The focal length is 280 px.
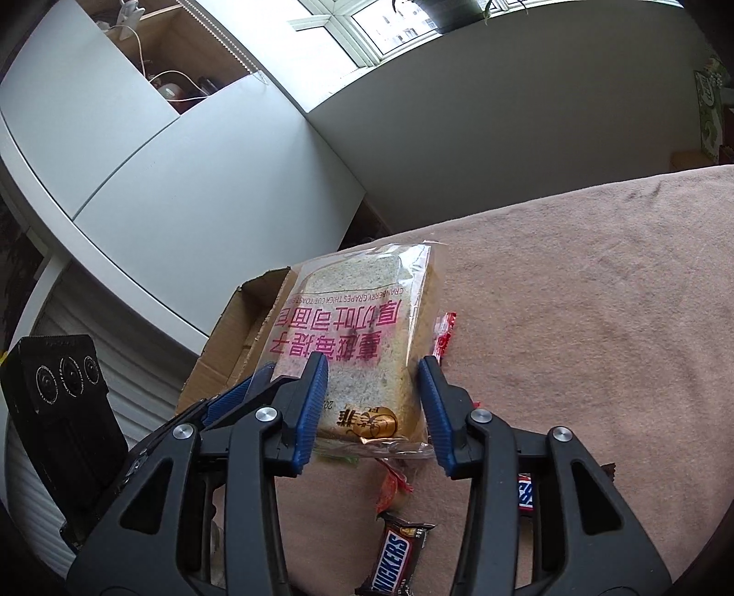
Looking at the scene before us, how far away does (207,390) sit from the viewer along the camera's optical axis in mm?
368

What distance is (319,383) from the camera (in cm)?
10.3

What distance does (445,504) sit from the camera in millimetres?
142

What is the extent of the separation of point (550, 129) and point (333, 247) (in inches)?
25.25

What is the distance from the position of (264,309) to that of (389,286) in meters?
0.38

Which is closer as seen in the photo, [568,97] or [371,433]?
[371,433]

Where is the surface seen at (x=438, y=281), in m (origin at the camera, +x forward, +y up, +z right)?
(0.146, 0.004, 0.037)

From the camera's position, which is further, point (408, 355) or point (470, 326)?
point (470, 326)

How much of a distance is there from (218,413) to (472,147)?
74.5cm

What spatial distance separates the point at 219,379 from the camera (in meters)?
0.39

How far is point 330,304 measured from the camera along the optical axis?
14.5 cm

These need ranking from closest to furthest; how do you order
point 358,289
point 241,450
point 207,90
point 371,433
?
1. point 241,450
2. point 371,433
3. point 358,289
4. point 207,90

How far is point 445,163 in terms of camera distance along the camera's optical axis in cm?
69.2

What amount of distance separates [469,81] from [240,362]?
73.6cm

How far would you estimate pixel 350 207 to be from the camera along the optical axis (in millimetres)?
800

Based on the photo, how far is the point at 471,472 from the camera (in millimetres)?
62

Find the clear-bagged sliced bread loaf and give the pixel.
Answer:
(363, 339)

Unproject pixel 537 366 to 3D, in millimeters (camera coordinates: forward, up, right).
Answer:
(168, -54, 119)

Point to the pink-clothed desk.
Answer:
(597, 298)
